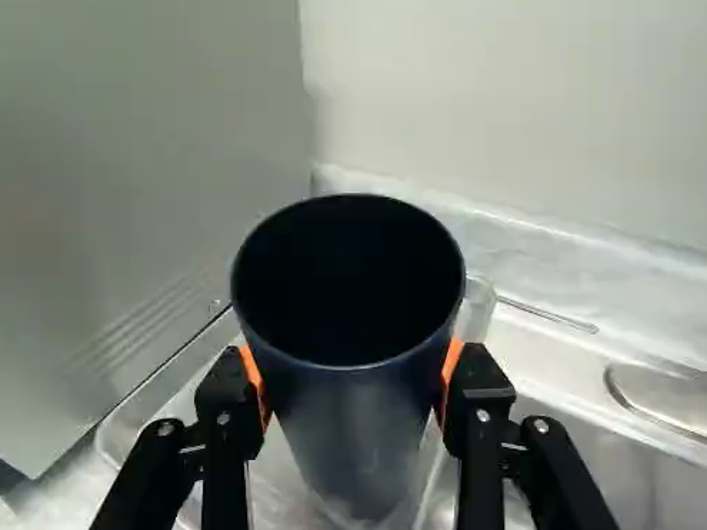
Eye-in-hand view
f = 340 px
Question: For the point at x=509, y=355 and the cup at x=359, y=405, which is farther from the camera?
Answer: The point at x=509, y=355.

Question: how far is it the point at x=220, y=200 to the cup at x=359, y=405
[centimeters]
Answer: 24.2 cm.

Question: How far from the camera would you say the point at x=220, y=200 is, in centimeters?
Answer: 29.2 cm.

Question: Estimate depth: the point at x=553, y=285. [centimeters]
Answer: 37.5 cm.

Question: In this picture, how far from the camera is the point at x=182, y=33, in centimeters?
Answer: 21.7 cm.

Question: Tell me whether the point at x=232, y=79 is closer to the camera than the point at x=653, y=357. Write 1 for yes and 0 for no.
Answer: 1

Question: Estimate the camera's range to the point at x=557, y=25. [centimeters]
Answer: 28.2 cm.

